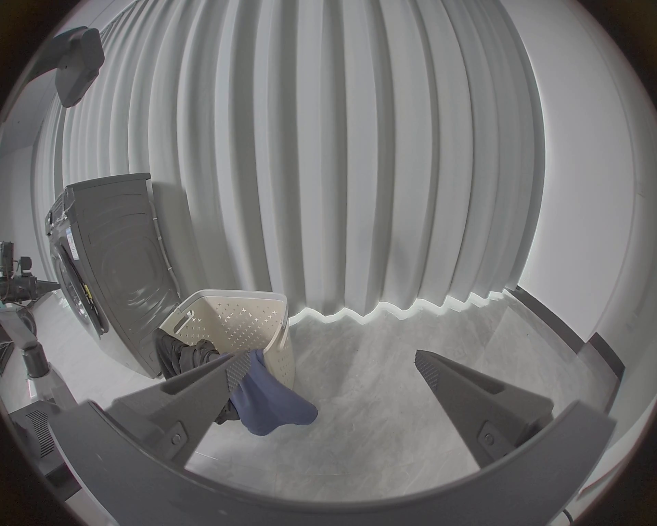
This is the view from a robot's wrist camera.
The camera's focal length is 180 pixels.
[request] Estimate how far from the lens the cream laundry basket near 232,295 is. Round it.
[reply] Close to 58 centimeters.
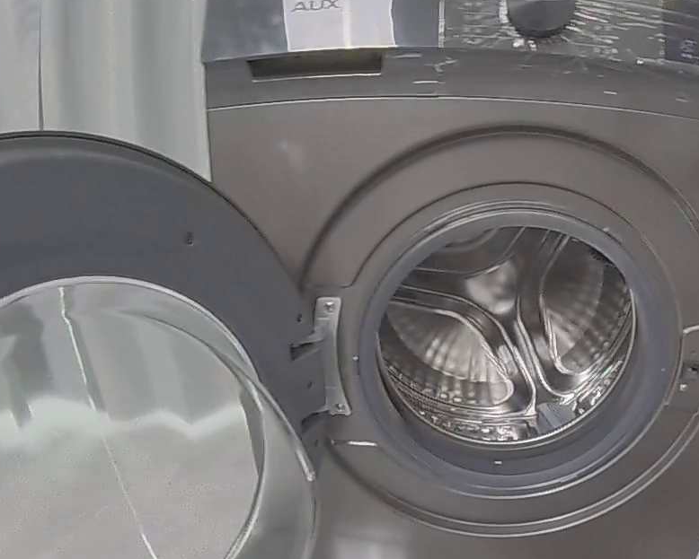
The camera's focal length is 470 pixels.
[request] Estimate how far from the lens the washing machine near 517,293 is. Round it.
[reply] Close to 66 centimeters.
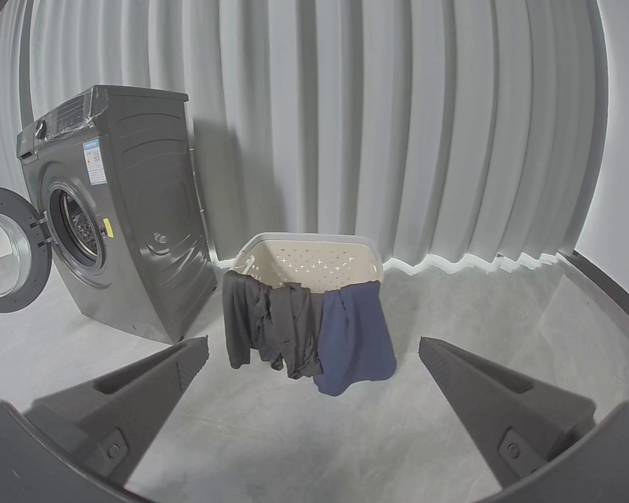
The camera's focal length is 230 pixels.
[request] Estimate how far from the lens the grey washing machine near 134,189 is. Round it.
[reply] Close to 50 centimeters.
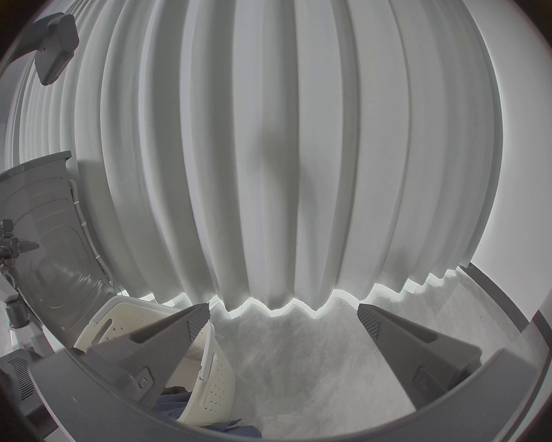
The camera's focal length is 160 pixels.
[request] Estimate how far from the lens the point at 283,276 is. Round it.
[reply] Close to 65 centimeters.
